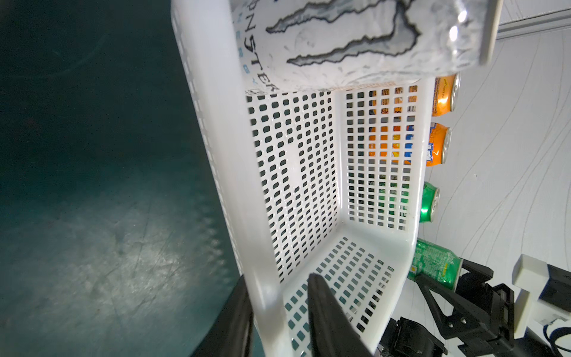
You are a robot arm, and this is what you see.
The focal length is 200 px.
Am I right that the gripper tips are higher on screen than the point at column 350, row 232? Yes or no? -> no
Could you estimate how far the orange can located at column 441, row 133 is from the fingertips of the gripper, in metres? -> around 0.319 metres
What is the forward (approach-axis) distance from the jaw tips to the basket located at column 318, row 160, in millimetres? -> around 172 millimetres
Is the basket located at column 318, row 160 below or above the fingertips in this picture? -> above
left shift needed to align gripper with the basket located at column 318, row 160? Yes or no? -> no
